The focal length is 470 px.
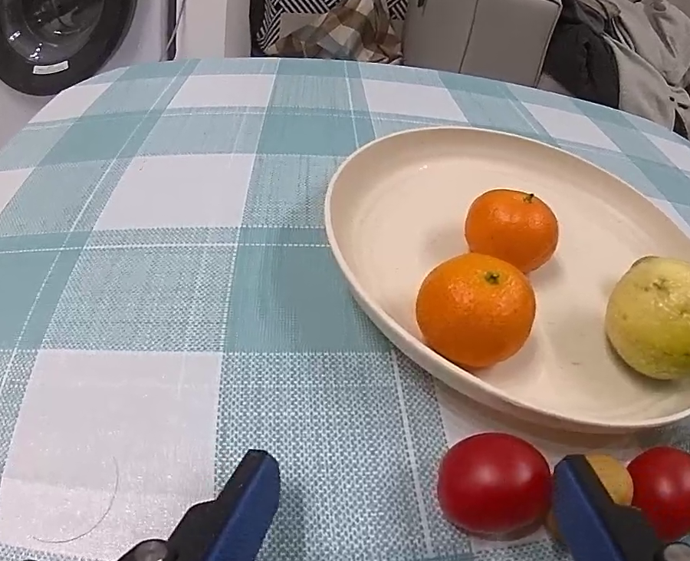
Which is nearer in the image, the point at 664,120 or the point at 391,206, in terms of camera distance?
the point at 391,206

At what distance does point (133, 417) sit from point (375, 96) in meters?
0.327

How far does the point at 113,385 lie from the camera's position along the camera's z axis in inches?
6.37

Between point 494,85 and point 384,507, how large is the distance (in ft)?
1.416

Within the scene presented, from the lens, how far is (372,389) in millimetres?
172

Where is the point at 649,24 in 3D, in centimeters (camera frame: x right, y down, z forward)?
(89.8, -84.3, 108.8)

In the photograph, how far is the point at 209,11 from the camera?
4.083 ft

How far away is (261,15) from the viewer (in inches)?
65.90

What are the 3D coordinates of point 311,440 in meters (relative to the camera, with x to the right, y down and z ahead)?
(-0.012, 0.054, 0.154)

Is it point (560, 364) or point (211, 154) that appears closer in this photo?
point (560, 364)

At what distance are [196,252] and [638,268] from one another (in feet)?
0.661

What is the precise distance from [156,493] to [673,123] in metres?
1.355

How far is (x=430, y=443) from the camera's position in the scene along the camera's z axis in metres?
0.156

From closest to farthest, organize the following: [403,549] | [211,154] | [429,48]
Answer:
[403,549] → [211,154] → [429,48]

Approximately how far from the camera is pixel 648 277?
0.164m

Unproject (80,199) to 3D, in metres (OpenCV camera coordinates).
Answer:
(-0.160, -0.052, 0.250)

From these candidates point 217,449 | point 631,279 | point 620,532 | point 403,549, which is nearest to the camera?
point 620,532

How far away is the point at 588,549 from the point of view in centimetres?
7.7

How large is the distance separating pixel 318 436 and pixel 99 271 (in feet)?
0.443

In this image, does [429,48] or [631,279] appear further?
[429,48]

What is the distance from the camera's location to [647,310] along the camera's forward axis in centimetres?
15.8

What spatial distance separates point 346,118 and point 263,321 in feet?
0.691

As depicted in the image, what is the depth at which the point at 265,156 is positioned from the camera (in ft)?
0.969
